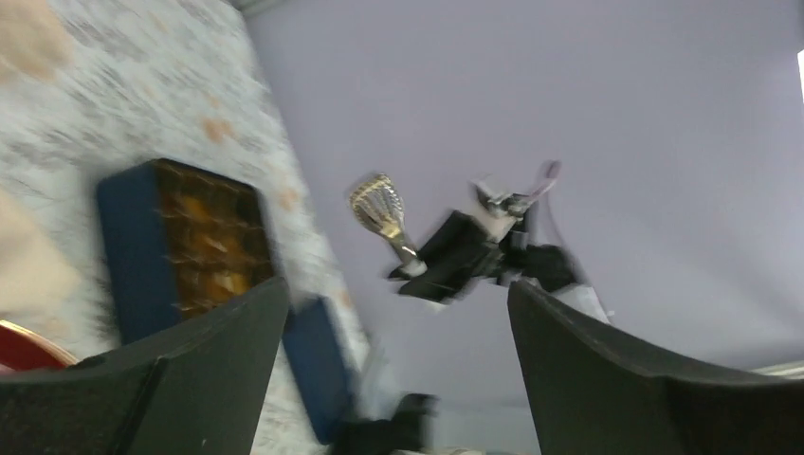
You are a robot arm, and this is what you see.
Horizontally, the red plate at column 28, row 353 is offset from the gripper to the left.
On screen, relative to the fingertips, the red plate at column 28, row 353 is lower.
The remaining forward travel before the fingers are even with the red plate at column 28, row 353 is 21 millimeters.
